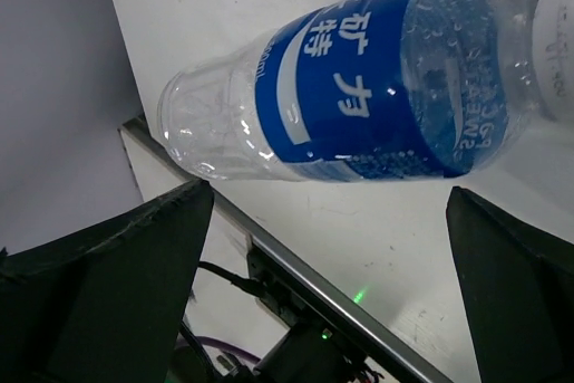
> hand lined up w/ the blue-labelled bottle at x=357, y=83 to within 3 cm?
nope
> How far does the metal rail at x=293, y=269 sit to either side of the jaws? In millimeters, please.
left by 36 mm
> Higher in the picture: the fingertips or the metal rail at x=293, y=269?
the fingertips
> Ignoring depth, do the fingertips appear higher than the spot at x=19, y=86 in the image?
nope
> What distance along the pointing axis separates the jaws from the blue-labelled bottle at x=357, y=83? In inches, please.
around 0.2 in
